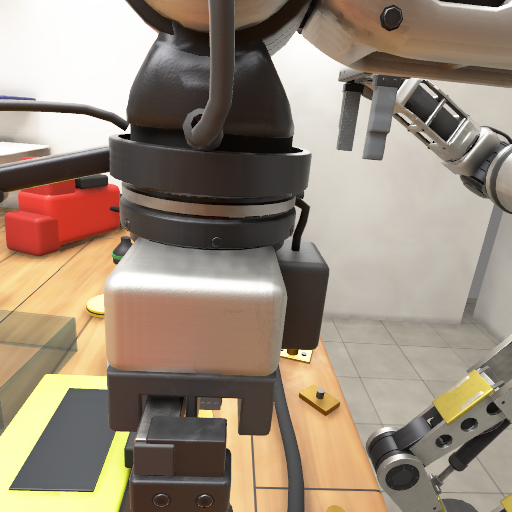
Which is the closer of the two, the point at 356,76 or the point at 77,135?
the point at 356,76

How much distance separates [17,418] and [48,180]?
34.0cm

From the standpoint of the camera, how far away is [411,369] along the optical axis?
1.965 m

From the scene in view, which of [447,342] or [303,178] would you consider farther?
[447,342]

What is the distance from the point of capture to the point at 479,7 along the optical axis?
0.106 metres

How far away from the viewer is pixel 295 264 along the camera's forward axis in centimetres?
14.5

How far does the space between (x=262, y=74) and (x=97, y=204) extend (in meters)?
1.022

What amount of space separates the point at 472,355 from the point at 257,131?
239.1cm

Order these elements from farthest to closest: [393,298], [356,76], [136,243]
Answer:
[393,298], [356,76], [136,243]

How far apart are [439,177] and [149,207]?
2314mm

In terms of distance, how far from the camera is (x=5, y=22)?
3.661 ft

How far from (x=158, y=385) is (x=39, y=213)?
0.931 meters

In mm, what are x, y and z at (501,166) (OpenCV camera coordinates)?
(405, -148, 669)

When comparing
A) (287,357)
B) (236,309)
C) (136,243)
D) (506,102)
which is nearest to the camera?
(236,309)

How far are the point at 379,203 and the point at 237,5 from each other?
2.209 metres

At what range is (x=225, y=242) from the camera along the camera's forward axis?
123mm

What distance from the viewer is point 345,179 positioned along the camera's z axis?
2143 millimetres

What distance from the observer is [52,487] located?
1.017ft

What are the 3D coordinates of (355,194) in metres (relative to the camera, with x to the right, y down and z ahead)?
(0.533, -0.329, 2.172)

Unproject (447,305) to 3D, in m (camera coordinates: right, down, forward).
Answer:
(1.145, 0.296, 2.425)

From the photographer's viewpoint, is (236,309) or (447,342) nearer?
(236,309)

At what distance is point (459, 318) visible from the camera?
245.9 centimetres

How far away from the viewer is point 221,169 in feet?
0.370
